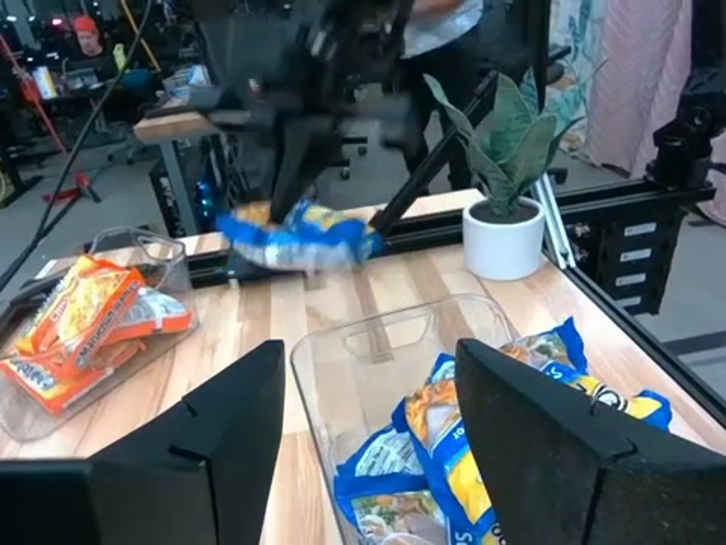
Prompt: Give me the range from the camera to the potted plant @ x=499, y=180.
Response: Somewhere near 0.58m.

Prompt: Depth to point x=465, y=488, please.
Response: The camera is 0.28m from point x=465, y=488.

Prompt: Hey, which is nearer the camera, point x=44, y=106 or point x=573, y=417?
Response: Going with point x=573, y=417.

